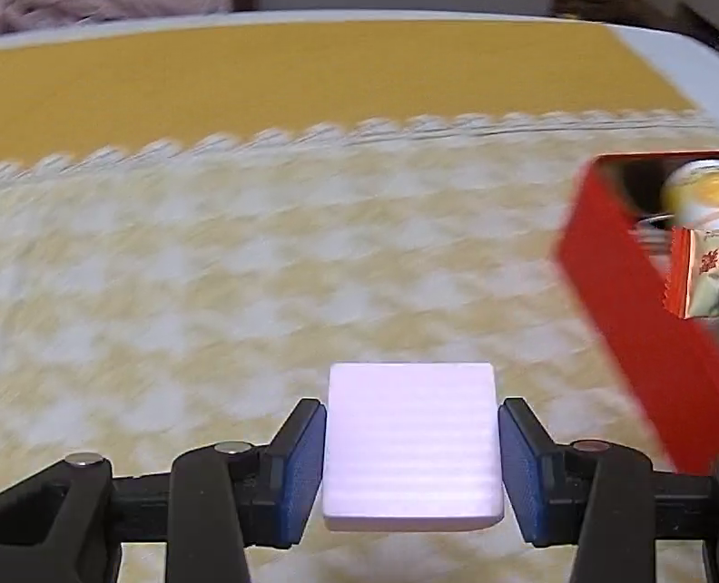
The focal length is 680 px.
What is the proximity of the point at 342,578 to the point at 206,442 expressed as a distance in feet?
0.263

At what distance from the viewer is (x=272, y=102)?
0.454 m

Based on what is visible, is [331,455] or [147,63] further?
[147,63]

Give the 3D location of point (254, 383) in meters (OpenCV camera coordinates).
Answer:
(-0.047, 0.041, 0.298)

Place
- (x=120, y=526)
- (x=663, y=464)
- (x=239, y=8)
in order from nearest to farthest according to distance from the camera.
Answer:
(x=120, y=526) < (x=663, y=464) < (x=239, y=8)

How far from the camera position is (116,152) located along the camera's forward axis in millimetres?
402

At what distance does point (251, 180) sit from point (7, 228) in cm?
14.7

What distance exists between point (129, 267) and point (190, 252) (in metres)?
0.033

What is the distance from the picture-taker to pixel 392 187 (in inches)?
15.81

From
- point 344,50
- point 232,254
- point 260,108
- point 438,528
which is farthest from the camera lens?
point 344,50

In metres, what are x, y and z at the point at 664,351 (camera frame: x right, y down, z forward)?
(0.133, 0.028, 0.278)

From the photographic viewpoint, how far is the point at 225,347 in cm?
30.9

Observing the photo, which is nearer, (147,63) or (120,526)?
(120,526)

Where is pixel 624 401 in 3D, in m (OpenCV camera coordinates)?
(0.125, 0.054, 0.305)

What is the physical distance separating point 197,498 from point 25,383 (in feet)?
0.767

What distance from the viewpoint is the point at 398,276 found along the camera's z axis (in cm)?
35.1

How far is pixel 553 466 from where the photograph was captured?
0.110 metres

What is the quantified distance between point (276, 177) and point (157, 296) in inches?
4.40

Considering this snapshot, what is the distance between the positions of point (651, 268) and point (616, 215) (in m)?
0.035

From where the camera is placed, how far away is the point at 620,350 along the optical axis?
315mm

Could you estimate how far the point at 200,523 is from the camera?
3.23 inches

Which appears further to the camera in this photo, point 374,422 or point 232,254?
point 232,254

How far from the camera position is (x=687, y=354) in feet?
0.860
